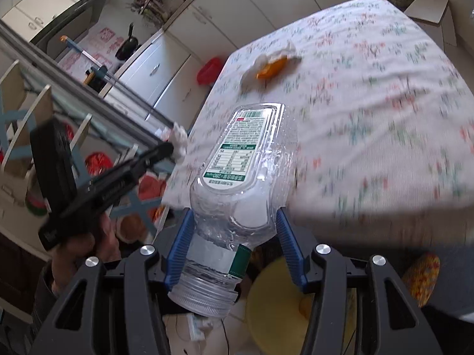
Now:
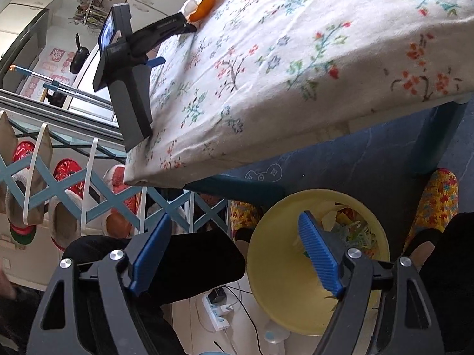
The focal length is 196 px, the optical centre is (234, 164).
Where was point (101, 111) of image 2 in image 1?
[136, 108]
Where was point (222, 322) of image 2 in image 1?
[199, 334]
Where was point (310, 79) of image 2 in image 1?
[347, 219]
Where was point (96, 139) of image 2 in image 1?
[136, 146]
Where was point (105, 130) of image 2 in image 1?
[141, 134]
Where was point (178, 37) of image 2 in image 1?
[240, 80]
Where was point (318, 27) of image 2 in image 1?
[367, 174]
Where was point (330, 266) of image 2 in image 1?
on the gripper
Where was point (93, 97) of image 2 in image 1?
[134, 94]
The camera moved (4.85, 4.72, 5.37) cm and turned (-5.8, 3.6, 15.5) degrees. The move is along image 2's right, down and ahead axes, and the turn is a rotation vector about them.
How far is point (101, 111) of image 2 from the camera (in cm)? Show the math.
Same point in image 1: (136, 108)
Lens distortion: too large to triangulate
Estimated depth ≈ 102.4 cm
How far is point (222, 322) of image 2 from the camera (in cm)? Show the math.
Same point in image 1: (199, 334)
Lens distortion: too large to triangulate
Estimated depth ≈ 54.1 cm
